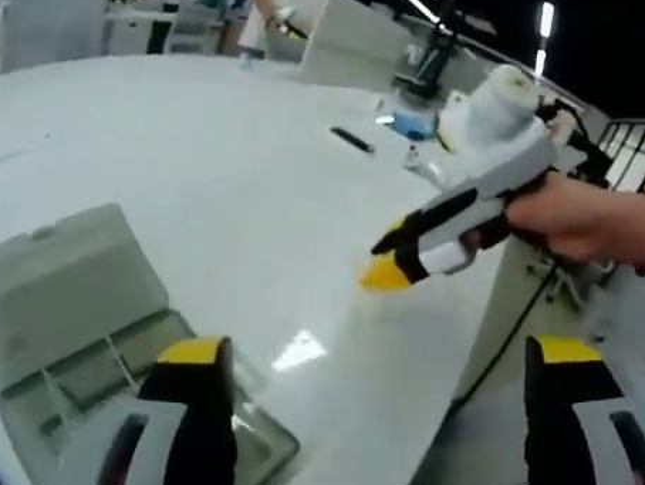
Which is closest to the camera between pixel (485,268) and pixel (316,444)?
pixel (316,444)
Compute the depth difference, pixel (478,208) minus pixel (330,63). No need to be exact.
-828mm
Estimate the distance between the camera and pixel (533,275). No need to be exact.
2012mm
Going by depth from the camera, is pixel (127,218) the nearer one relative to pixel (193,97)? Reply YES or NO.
YES
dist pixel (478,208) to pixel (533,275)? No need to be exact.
2439mm
